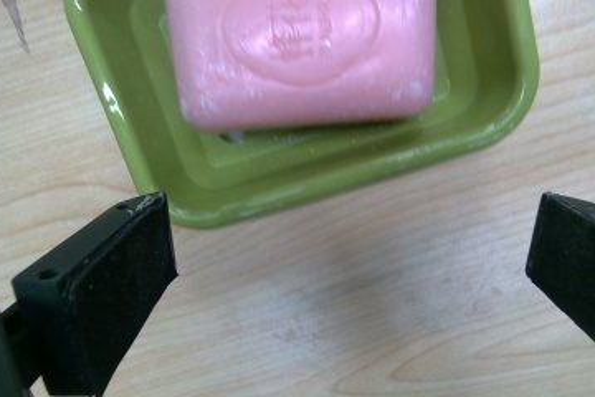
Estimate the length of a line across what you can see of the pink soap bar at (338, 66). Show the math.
Real size ≈ 7.3 cm
Edge pixels: (176, 66), (433, 66)
Size in pixels = 433 − 176 = 257 px
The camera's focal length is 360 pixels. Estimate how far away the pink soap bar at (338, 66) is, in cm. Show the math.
Distance from the camera = focal length × real size ÷ size in pixels = 360 × 7.3 ÷ 257 = 10.2 cm
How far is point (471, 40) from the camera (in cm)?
11.9
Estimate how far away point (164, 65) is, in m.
0.13
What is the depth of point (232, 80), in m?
0.10
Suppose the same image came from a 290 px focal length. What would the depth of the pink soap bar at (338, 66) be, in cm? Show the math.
Distance from the camera = focal length × real size ÷ size in pixels = 290 × 7.3 ÷ 257 = 8.2 cm
